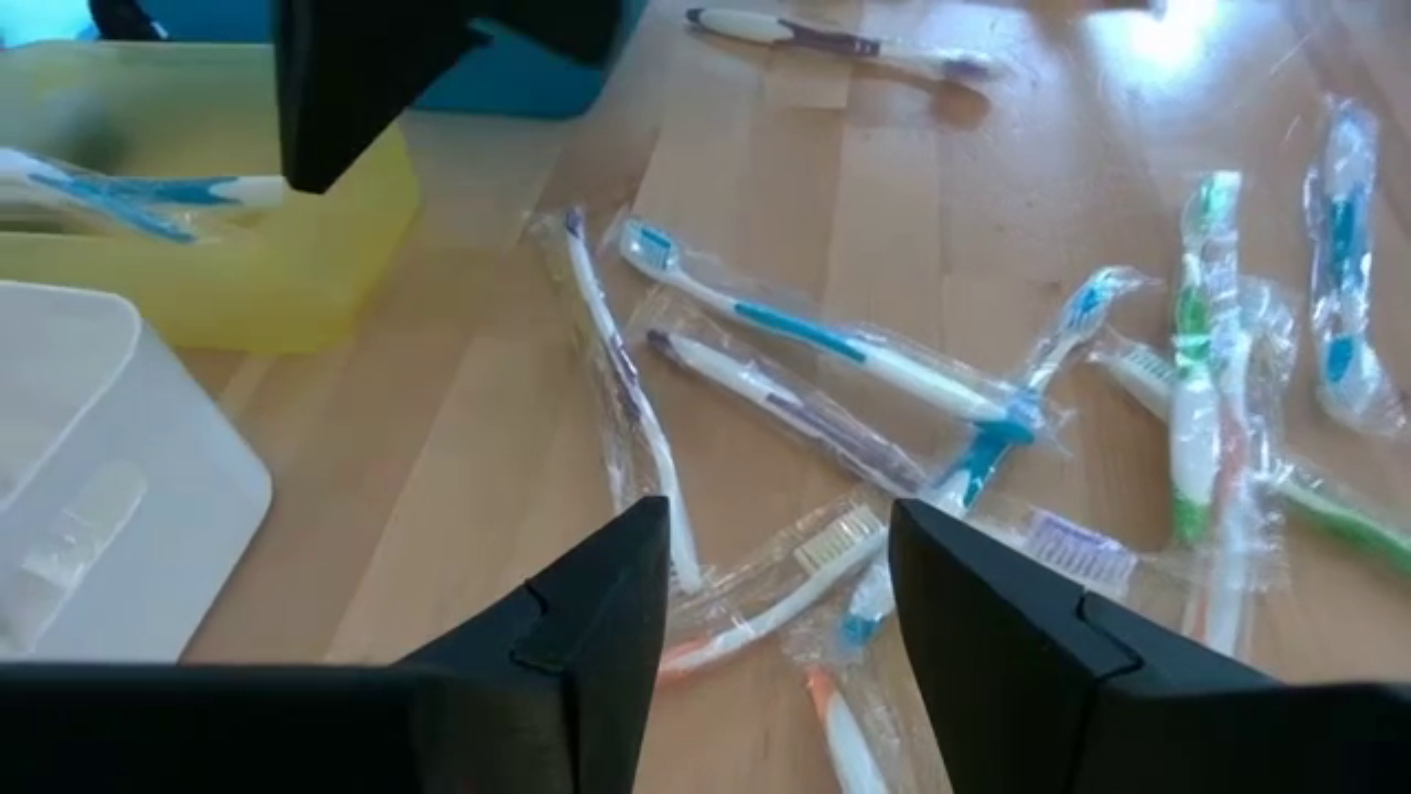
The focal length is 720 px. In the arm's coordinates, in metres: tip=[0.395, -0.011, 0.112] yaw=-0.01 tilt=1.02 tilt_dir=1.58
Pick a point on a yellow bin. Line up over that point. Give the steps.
Yellow bin: at (128, 109)
Going straight down, the gripper lands at: (764, 726)
Offset right in the image ≈ -0.302 m
Offset up in the image ≈ 0.280 m
Image right, in the arm's axes = (cos(yaw), sin(yaw)) = (cos(-0.01), sin(-0.01)) = (1.000, -0.010)
Image up, in the arm's axes = (-sin(yaw), cos(yaw)) = (0.010, 1.000)
Move = offset right × image right + offset up × image up = -0.302 × (1.000, -0.010) + 0.280 × (0.010, 1.000) = (-0.299, 0.283) m
Goal = tip + move = (0.395, -0.011) + (-0.299, 0.283) = (0.096, 0.272) m
Distance to move = √((-0.299)² + 0.283²) = 0.412 m
Lined up before moving (within 0.02 m)? 0.412 ≥ 0.02, so no
